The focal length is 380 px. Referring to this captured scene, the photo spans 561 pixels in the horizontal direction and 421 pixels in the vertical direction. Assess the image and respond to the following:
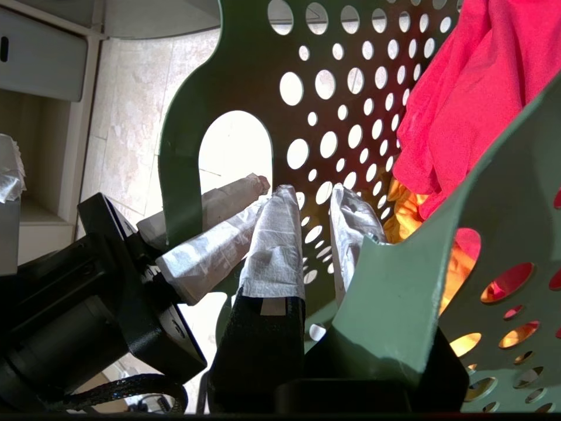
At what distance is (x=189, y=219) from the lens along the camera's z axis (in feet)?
0.72

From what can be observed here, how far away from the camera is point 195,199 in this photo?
212mm

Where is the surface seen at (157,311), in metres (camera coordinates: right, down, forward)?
(-0.065, 0.054, 0.198)

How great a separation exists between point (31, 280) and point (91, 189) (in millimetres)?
1592

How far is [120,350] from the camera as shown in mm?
211

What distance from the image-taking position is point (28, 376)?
195 mm

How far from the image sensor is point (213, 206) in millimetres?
232

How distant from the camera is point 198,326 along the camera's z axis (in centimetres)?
109.2

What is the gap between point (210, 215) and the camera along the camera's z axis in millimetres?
230

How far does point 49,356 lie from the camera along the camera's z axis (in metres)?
0.20

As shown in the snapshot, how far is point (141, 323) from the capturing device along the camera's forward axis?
0.19 metres

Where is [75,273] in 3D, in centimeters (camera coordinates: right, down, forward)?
(-11.5, 3.6, 20.9)

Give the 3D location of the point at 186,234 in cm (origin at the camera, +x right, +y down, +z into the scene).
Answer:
(-5.6, 1.4, 22.3)
